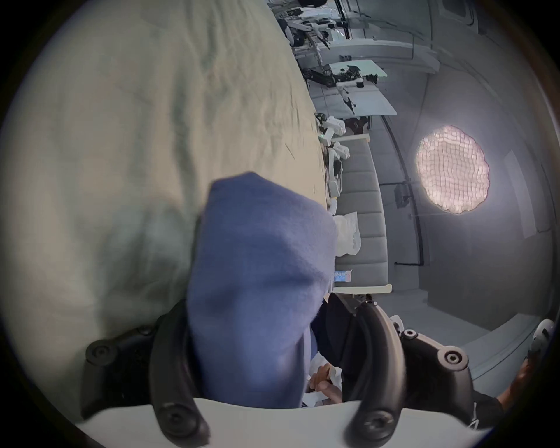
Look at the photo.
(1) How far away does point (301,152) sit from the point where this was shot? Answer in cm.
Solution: Its depth is about 37.1cm.
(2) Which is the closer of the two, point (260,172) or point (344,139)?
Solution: Point (260,172) is closer to the camera.
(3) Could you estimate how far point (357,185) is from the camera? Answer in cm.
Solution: Its depth is about 104.4cm.
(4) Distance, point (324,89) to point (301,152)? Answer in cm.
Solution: It comes to 374.2cm.
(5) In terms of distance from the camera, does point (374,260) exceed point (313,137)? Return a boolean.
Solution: true
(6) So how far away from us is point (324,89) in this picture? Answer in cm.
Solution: Roughly 273.2cm from the viewpoint.
